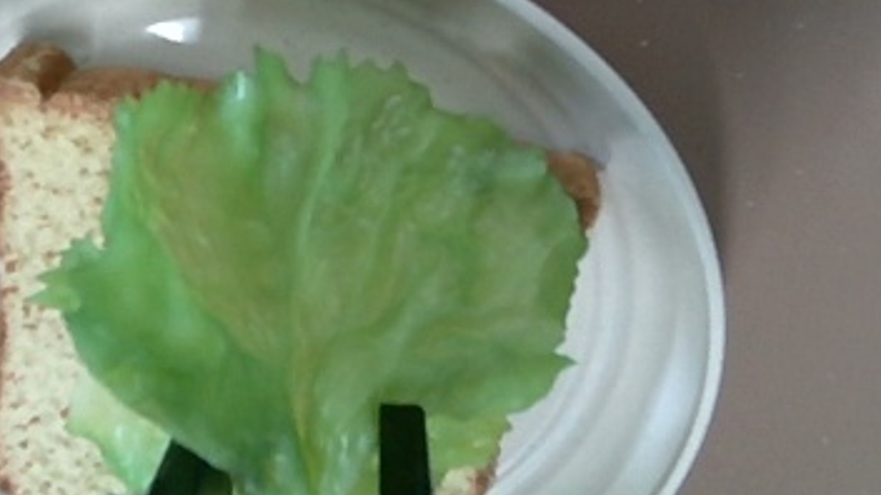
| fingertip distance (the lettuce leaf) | 45 mm |
